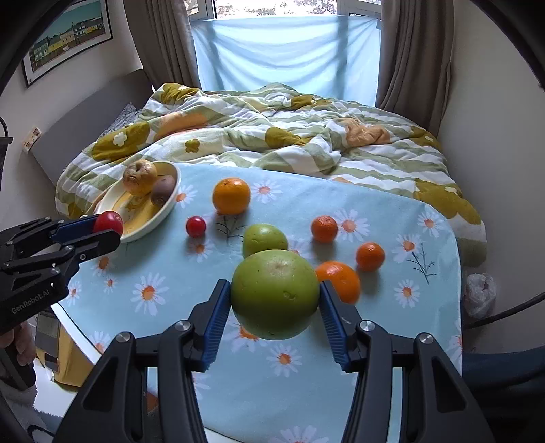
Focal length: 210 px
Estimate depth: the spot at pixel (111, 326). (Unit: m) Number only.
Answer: 0.216
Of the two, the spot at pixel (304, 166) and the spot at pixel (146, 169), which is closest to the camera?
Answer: spot at pixel (146, 169)
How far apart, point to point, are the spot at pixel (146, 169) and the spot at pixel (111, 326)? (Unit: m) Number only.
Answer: 0.276
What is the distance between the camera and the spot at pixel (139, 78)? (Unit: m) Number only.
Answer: 1.038
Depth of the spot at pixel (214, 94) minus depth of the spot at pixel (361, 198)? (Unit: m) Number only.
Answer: 0.709
